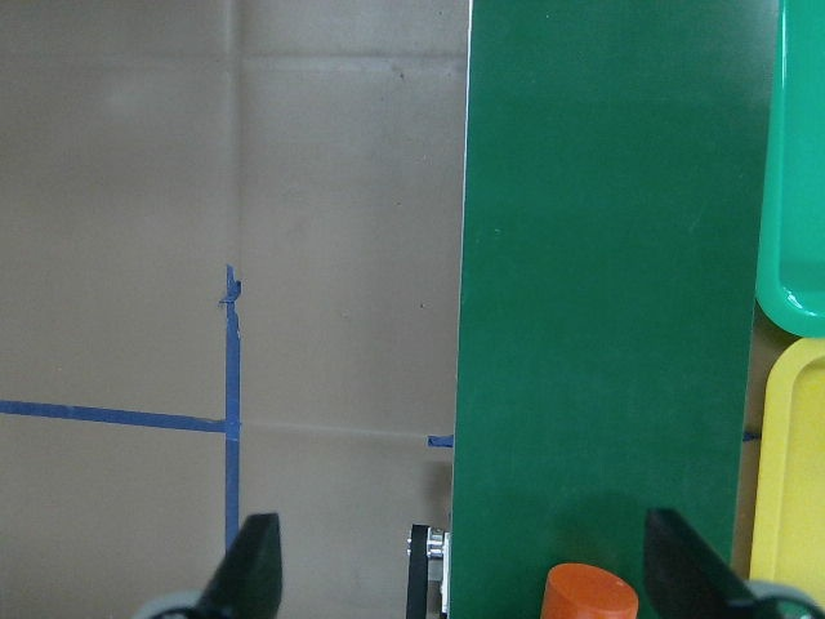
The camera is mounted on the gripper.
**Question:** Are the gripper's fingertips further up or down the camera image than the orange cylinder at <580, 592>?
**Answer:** Up.

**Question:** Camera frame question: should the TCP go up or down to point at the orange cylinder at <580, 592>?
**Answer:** Down.

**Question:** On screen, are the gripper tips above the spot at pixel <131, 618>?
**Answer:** Yes.

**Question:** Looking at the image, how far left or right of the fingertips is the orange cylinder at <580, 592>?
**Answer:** 7.1 cm to the right.

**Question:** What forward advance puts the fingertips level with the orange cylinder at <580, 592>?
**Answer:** Approx. 13.3 cm.

